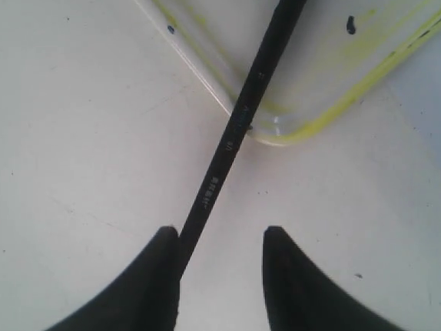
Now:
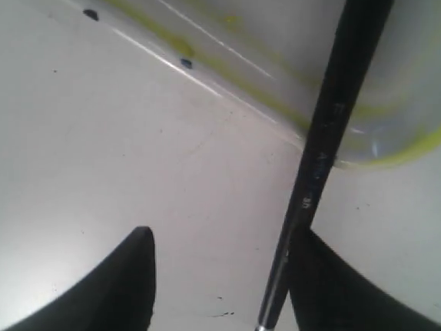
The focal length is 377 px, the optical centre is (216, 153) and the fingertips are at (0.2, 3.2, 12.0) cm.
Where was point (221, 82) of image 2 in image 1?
[189, 52]
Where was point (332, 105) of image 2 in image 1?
[257, 73]
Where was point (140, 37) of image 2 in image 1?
[145, 3]
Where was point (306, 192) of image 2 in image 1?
[231, 136]
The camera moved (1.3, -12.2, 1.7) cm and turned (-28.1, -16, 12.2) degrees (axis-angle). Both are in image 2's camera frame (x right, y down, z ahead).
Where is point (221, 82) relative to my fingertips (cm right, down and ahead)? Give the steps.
Match in image 1: (189, 52)
Lens distortion: small
Corrected for the turn = (189, 52) rotated by (28.1, 16, -12.2) degrees = (253, -204)
Disparity in y = -204 - 82 = -286 px
Pixels from centre = -204 - 153 = -357 px
Depth = (focal length · move down - pixels from centre · move ahead) / disparity = (377 · (-12.2) - (-357) · 1.7) / (-286) = (-4599.4 - (-606.9)) / (-286) = -3992.5 / (-286) = 14.0 cm
Right of the camera = (x - centre x) · depth / focal length = (221 - 216) · 14.0 / 377 = 0.2 cm
Down from the camera = (y - centre y) · depth / focal length = (82 - 153) · 14.0 / 377 = -2.6 cm
From the fingertips = (right, down, depth) - fingertips = (0.2, -2.6, 14.0) - (0.2, 3.2, 12.0) = (0.0, -5.8, 2.0) cm
Between the fingers? no
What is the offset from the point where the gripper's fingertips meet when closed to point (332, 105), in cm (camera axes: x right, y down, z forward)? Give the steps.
Match in image 1: (257, 73)
Lens distortion: small
Corrected for the turn = (257, 73) rotated by (28.1, 16, -12.2) degrees = (351, -207)
Disparity in y = -207 - 105 = -312 px
Pixels from centre = -207 - 153 = -360 px
Depth = (focal length · move down - pixels from centre · move ahead) / disparity = (377 · (-12.2) - (-360) · 1.7) / (-312) = (-4599.4 - (-612)) / (-312) = -3987.4 / (-312) = 12.8 cm
Right of the camera = (x - centre x) · depth / focal length = (332 - 216) · 12.8 / 377 = 3.9 cm
Down from the camera = (y - centre y) · depth / focal length = (105 - 153) · 12.8 / 377 = -1.6 cm
From the fingertips = (right, down, depth) - fingertips = (3.9, -1.6, 12.8) - (0.2, 3.2, 12.0) = (3.7, -4.8, 0.8) cm
Between the fingers? no
